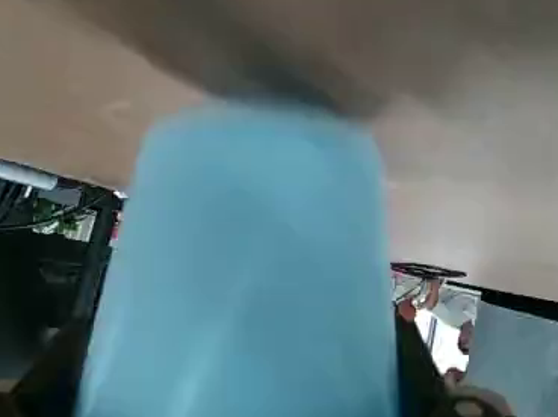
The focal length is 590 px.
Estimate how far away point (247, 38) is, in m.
0.12
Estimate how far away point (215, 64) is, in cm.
13.9
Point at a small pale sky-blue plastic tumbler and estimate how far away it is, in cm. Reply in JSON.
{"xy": [239, 372], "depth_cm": 11.2}
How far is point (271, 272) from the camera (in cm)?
12.0
